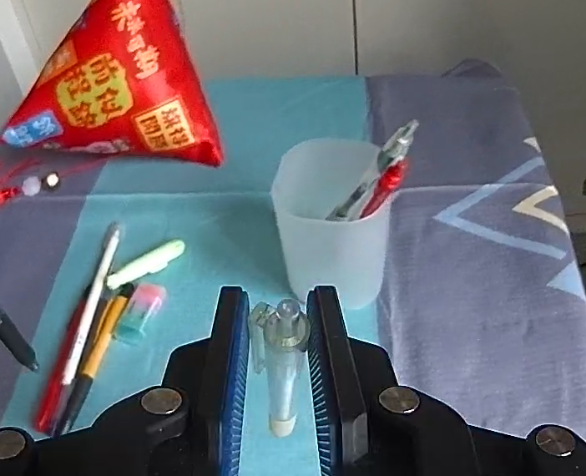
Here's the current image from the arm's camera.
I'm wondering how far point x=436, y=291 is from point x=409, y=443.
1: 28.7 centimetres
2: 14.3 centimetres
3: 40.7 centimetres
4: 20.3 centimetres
1: 28.7 centimetres
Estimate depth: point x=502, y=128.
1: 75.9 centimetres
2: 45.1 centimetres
2: 45.1 centimetres
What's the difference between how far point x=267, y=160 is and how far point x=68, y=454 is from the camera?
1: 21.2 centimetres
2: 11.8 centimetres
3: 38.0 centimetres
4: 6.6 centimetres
3: 38.0 centimetres
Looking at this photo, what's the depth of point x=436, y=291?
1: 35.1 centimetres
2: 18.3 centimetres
1: 35.1 centimetres
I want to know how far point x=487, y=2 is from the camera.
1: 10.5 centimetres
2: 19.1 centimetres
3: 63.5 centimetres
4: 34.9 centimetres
3: 63.5 centimetres
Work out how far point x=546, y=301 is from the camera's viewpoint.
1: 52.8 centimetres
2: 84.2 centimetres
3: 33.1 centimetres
3: 33.1 centimetres
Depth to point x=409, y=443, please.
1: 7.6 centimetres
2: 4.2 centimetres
1: 7.6 centimetres
